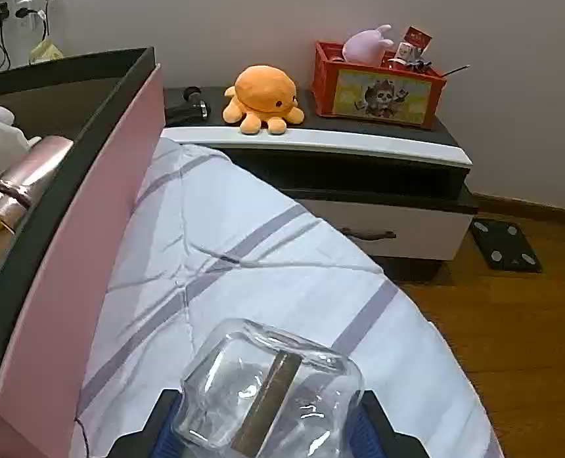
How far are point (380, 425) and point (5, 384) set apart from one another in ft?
0.304

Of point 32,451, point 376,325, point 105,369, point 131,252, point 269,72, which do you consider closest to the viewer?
point 32,451

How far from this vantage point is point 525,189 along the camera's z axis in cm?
145.2

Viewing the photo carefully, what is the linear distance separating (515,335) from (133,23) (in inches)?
56.22

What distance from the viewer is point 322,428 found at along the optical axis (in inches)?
4.11

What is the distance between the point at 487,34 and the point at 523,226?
2.648ft

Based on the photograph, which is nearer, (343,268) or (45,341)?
(45,341)

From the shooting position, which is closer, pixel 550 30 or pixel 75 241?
pixel 75 241

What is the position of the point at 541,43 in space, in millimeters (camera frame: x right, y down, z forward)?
(866, -672, 1069)

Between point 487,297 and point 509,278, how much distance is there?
0.163 metres

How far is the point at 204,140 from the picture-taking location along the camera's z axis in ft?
2.889

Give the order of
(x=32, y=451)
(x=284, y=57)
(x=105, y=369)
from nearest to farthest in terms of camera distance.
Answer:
(x=32, y=451), (x=105, y=369), (x=284, y=57)

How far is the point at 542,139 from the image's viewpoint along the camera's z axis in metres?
1.308

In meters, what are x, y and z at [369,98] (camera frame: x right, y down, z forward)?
(0.224, -0.346, 1.002)

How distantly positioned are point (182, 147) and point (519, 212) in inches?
65.15

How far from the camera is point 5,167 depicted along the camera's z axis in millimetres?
159

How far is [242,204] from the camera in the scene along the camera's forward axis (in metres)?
0.197

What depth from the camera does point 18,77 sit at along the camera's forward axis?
22.9 cm

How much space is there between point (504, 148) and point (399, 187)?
0.662 m

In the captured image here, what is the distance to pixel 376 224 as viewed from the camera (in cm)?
103.4

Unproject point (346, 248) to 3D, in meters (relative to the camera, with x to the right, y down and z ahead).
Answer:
(0.029, 0.008, 0.183)

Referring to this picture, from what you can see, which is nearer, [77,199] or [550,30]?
[77,199]

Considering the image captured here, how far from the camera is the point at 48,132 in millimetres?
249
